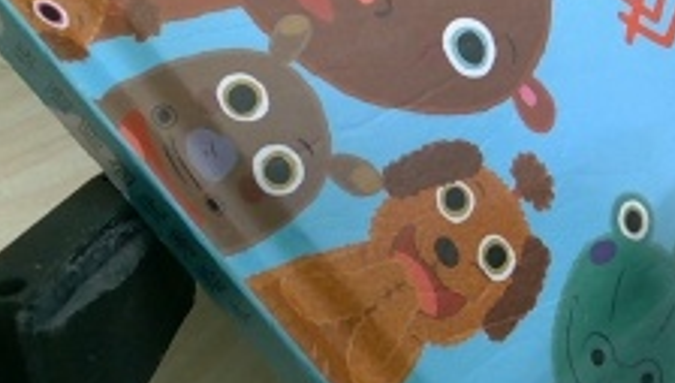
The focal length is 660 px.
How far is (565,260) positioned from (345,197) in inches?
1.37

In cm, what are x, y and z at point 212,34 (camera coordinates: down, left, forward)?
(-1.8, 1.4, 7.6)

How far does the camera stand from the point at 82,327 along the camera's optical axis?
7.0cm

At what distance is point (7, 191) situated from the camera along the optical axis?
0.520 ft

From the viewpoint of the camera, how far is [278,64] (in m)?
0.079

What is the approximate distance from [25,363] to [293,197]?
0.102 ft

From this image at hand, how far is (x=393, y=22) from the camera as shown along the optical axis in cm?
8.4

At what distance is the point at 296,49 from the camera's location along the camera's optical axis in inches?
3.13

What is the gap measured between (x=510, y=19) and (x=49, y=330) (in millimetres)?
68

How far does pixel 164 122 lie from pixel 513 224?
48 mm

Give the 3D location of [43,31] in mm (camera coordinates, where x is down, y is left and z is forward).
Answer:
(-17, 30, 70)

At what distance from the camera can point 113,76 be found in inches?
2.83

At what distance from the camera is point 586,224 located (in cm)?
9.3

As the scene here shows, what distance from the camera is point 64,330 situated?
6.7 cm

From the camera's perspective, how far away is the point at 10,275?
0.068 metres

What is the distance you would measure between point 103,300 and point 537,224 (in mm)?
56

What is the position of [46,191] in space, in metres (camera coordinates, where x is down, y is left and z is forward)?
(0.000, 0.067, 0.161)
